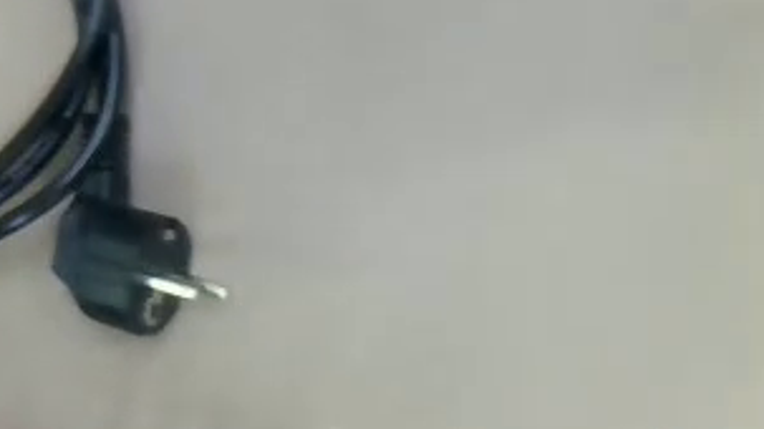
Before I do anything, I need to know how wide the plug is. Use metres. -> About 0.039 m across.
